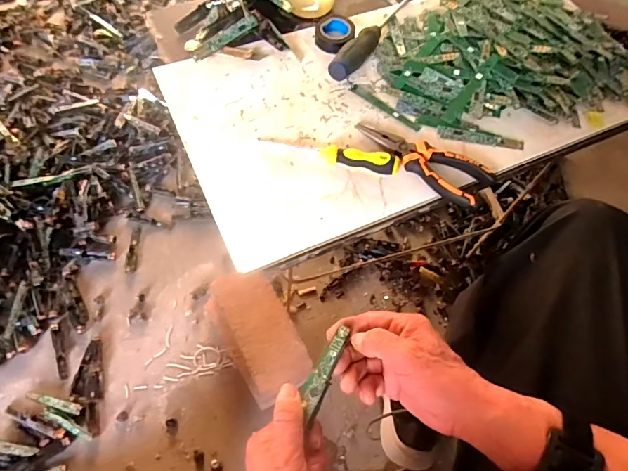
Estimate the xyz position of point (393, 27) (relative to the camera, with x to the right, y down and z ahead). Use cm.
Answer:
(10.3, -27.1, 55.1)

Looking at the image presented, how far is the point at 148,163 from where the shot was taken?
3.041ft

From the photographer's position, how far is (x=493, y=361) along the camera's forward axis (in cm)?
41.6

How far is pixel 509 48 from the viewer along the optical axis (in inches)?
19.40

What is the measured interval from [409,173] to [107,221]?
0.683 metres

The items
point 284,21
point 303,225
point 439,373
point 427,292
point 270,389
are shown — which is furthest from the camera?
point 427,292

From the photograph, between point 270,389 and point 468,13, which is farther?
point 270,389

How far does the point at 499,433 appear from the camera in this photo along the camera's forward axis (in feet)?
1.008

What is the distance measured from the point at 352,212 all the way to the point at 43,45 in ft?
3.395

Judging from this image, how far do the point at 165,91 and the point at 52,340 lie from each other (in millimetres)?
535

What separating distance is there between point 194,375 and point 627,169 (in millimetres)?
1019

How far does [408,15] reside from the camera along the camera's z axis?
565 millimetres

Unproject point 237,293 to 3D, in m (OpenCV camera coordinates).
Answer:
(-0.133, 0.100, 0.733)

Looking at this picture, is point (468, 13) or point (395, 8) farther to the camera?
point (395, 8)

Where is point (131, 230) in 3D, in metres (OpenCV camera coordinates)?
(-0.375, -0.009, 0.870)

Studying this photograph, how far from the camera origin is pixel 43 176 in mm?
854

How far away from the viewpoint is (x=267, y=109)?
48.7cm

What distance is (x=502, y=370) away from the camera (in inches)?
15.60

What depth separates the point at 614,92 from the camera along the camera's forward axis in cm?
51.2

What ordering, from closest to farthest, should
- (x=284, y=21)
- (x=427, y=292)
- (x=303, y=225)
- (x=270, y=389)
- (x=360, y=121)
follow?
1. (x=303, y=225)
2. (x=360, y=121)
3. (x=284, y=21)
4. (x=270, y=389)
5. (x=427, y=292)

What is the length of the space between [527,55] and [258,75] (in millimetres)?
313

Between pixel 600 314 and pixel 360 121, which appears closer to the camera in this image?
pixel 600 314

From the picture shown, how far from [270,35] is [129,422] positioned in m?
0.647
